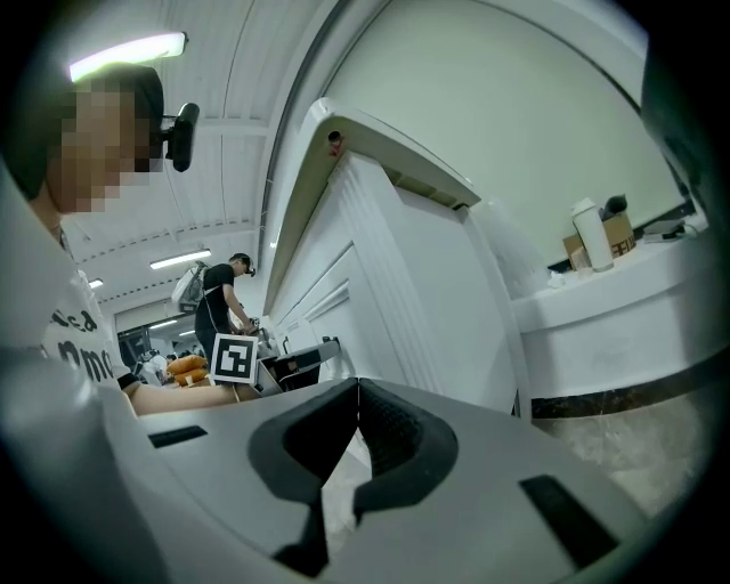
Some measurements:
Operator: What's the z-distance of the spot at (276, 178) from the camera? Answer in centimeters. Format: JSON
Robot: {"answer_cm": 182.1}
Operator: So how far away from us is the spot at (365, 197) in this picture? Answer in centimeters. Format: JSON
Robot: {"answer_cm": 16.1}
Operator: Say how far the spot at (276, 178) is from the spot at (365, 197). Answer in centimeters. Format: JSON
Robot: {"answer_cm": 239.8}
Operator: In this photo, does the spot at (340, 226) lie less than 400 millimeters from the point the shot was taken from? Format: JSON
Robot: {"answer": true}
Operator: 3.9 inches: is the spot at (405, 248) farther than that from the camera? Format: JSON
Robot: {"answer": true}
